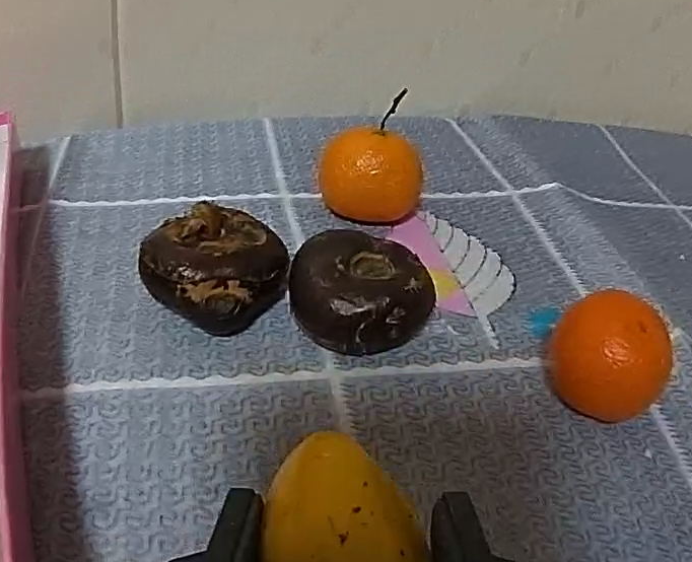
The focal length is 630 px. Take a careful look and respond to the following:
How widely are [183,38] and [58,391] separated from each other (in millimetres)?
199

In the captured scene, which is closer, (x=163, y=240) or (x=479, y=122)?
(x=163, y=240)

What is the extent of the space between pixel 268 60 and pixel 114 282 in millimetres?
160

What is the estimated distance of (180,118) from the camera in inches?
12.60

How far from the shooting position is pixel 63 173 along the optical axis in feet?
0.86

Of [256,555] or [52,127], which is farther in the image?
[52,127]

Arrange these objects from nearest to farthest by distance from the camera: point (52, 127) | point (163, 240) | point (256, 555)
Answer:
point (256, 555)
point (163, 240)
point (52, 127)

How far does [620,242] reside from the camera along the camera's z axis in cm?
26.1

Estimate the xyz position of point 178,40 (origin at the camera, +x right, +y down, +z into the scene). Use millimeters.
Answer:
(-84, -123, 292)

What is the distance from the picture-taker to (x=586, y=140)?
34.5 cm

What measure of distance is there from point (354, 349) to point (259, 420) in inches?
1.45

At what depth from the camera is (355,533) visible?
0.10 meters

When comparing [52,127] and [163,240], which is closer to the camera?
[163,240]

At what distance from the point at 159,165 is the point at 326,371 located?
0.14 meters

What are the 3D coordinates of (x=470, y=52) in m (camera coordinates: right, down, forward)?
(0.069, -0.130, 0.332)

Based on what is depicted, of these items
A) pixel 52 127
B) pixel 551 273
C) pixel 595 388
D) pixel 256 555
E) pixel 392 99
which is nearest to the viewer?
pixel 256 555

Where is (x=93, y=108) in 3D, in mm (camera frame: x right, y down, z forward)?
(-131, -93, 301)

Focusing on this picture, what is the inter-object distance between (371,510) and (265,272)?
0.10 meters

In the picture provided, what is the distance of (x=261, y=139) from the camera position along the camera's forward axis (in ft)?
0.98

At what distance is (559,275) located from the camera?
0.24 metres

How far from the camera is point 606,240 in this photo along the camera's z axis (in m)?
0.26

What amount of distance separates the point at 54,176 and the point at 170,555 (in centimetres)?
19.2

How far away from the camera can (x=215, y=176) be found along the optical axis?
0.27 meters
